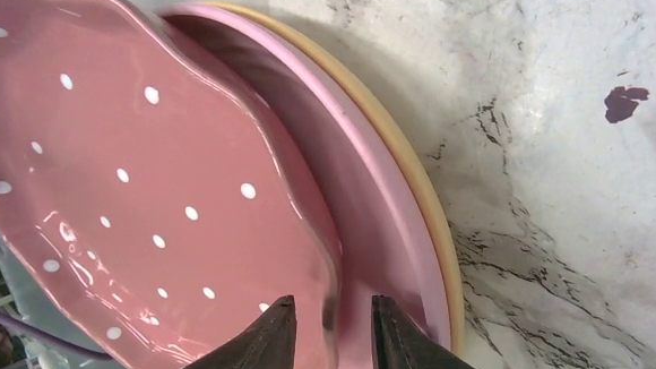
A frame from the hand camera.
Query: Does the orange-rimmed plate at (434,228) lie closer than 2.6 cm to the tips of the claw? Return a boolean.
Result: false
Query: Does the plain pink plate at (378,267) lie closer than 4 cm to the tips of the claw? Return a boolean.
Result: true
